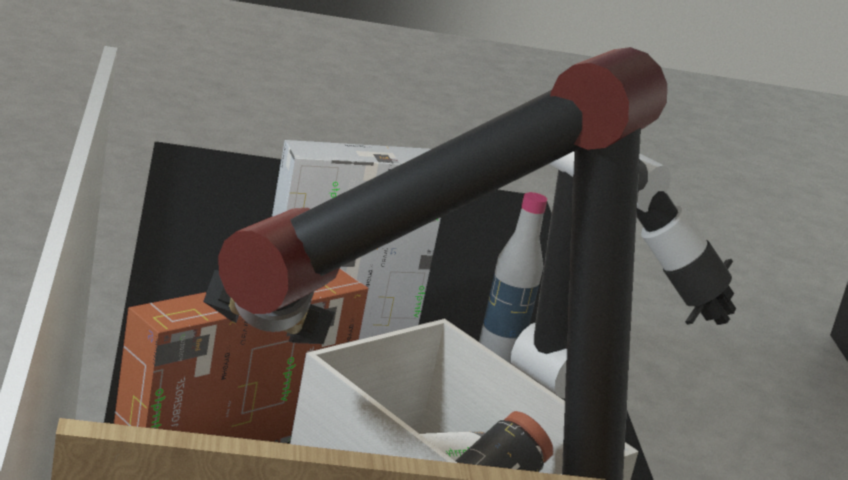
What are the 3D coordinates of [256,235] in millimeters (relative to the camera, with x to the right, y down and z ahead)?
(-130, -3, 1248)

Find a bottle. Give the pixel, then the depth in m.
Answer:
(515,281), 2.076 m

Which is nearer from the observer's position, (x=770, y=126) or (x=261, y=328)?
(x=261, y=328)

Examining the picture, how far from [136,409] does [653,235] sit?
731 mm

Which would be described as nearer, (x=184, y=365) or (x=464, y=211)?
(x=184, y=365)

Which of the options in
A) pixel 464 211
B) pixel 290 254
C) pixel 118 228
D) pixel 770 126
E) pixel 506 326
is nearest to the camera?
pixel 290 254

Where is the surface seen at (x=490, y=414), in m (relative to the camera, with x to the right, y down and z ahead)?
(0.074, 0.194, 1.786)

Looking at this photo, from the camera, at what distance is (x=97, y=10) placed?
5812mm

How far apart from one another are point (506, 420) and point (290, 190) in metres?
0.433

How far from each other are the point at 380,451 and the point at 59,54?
12.985 feet

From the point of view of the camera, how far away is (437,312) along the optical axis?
2.229 m

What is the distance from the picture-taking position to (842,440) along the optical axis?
3.893m

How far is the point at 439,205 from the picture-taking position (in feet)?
4.160

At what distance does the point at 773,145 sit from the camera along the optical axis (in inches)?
230.34

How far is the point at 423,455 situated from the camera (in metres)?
1.581

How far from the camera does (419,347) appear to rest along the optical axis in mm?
1811

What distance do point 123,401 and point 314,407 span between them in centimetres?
20.6

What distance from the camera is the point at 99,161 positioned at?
245.9 cm
